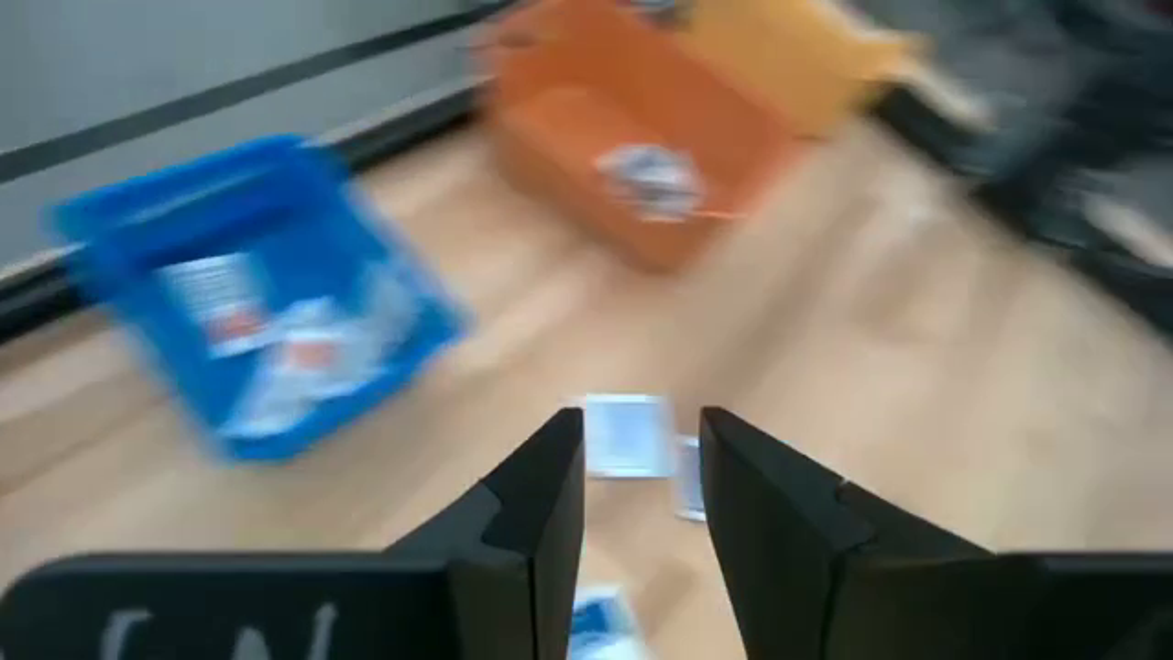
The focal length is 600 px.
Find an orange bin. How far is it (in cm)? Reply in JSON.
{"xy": [600, 85], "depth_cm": 47.8}
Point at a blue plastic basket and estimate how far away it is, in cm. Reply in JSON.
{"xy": [259, 200], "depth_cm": 32.4}
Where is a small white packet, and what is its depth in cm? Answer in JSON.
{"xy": [213, 285], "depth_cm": 31.2}
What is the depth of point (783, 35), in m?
0.50
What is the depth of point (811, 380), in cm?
40.4
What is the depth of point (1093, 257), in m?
0.56
